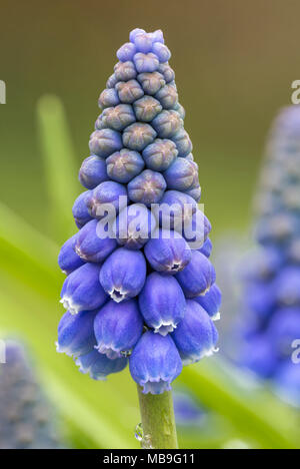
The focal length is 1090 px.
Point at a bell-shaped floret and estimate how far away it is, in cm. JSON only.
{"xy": [195, 334], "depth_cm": 10.1}
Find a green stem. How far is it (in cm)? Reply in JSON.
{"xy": [158, 420], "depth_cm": 9.7}
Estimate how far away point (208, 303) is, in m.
0.103
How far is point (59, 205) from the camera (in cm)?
16.6
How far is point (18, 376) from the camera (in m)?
0.123
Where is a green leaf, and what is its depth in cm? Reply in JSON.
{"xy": [57, 165], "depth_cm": 17.0}
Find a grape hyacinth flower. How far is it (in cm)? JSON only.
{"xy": [138, 235], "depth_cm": 9.8}
